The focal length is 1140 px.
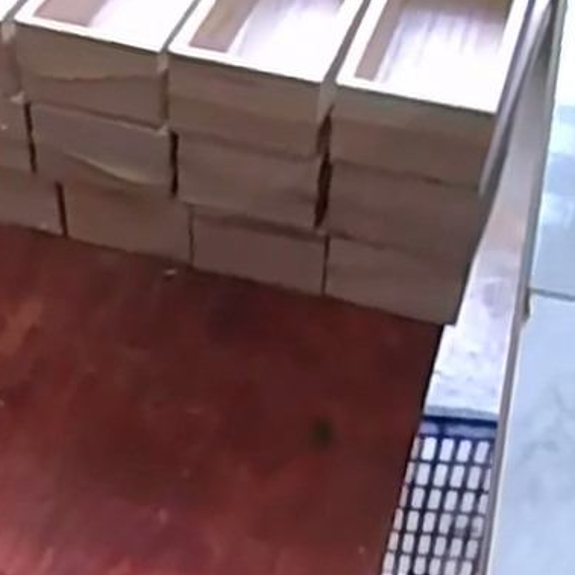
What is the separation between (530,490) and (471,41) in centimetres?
49.7

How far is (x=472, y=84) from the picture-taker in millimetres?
818

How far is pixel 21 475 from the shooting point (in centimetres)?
73.1

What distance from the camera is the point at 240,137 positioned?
2.533ft

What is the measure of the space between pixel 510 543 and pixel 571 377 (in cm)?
9.6

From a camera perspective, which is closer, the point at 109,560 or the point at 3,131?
the point at 109,560

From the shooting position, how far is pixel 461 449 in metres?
1.040

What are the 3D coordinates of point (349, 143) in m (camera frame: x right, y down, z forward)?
(0.040, -0.093, 0.752)

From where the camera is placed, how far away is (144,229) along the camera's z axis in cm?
85.9

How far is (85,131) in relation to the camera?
0.799 metres

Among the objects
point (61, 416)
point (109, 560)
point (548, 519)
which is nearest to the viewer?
point (548, 519)

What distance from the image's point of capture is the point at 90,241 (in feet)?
2.897

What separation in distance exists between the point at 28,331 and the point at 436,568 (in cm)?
54.1

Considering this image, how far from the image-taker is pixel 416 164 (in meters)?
0.746

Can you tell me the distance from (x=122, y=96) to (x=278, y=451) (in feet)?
0.852

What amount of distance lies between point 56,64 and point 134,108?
58mm

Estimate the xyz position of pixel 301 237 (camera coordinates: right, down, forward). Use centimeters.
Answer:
(1.0, -3.5, 81.6)

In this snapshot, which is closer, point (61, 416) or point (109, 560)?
point (109, 560)

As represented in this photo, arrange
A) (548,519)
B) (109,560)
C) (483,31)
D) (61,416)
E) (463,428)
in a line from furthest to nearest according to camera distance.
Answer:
(463,428), (483,31), (61,416), (109,560), (548,519)

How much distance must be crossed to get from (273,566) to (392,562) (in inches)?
20.08

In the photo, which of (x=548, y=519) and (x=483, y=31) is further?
(x=483, y=31)

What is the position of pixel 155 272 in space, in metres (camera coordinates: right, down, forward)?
(-0.100, -0.011, 0.865)

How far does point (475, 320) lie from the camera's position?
1.492 metres
